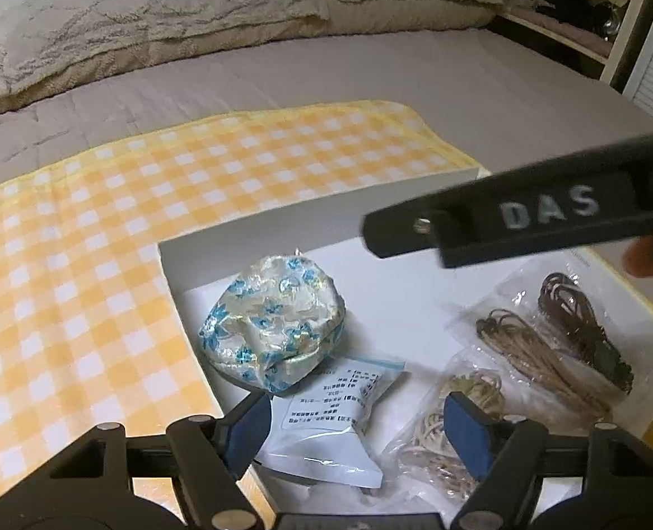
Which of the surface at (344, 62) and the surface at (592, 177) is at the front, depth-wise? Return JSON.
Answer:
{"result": "surface at (592, 177)"}
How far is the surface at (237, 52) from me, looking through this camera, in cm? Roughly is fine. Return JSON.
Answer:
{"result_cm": 72}
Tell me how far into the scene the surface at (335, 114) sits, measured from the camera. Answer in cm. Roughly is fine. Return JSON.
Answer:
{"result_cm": 53}
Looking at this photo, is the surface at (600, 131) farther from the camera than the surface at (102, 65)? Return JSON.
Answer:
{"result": true}
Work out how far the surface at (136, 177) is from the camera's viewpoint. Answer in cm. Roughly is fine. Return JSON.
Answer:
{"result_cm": 38}
